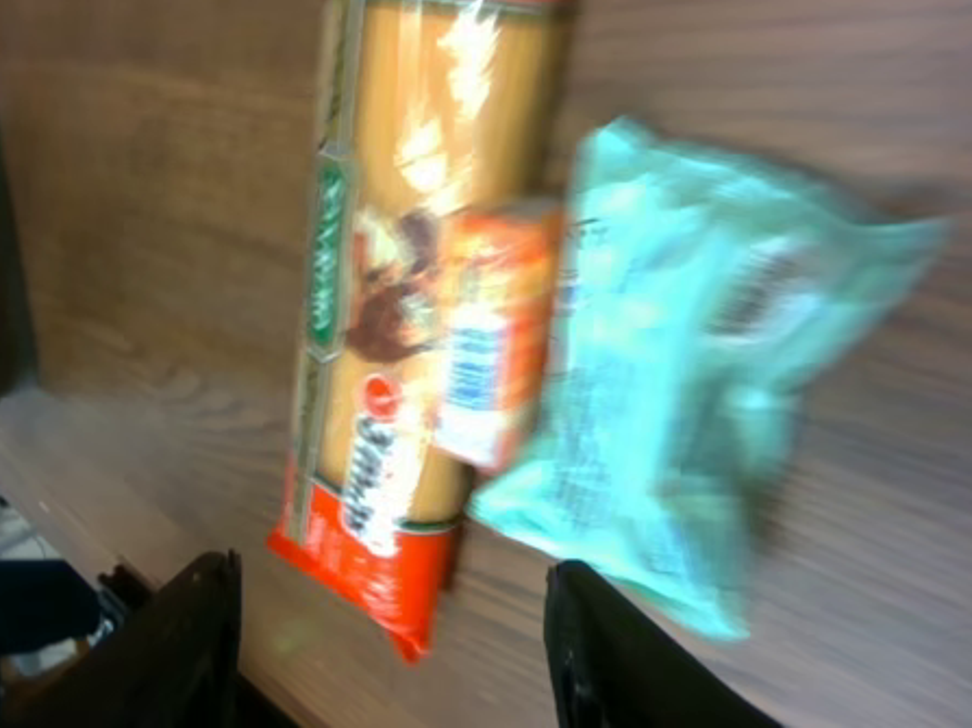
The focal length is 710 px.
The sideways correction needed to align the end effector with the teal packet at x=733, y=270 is 81 mm right.
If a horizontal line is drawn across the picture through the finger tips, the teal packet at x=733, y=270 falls above it.
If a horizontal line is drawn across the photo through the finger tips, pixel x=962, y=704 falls below it.
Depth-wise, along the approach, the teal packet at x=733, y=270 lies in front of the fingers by 89 mm.
